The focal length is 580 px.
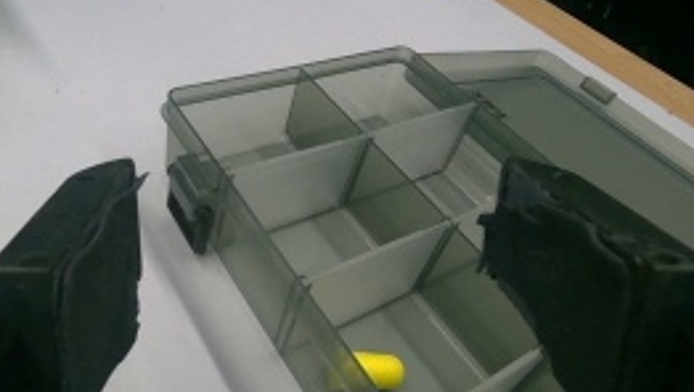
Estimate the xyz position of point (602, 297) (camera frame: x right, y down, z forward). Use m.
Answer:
(0.030, 0.012, 0.075)

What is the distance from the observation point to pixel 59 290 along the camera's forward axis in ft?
0.205

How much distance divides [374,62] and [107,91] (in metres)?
0.133

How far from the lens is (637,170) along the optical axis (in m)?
0.337

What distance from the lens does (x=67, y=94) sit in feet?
0.862

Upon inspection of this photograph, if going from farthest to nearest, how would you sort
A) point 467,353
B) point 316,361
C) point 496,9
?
point 496,9
point 467,353
point 316,361

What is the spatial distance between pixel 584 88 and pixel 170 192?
10.78 inches

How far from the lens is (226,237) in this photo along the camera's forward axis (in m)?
0.202

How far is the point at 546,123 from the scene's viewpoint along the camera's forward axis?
34.4 centimetres

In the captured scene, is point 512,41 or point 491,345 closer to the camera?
point 491,345

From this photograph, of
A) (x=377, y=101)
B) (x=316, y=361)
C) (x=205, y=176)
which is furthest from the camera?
(x=377, y=101)

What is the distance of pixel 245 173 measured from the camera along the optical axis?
199mm

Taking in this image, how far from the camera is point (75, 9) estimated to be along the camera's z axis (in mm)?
315

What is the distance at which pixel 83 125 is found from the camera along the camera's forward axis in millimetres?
251

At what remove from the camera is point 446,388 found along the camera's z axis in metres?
0.208

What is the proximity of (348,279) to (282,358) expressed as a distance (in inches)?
1.51

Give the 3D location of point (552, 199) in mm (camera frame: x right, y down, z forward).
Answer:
(28, 0, 84)

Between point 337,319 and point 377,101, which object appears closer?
point 337,319

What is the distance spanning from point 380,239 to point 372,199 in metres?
0.017

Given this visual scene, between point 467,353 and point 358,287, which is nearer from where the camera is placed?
point 358,287

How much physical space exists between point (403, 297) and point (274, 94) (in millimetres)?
101

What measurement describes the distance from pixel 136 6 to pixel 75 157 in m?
0.139

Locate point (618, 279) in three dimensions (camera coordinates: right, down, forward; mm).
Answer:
(31, 10, 73)
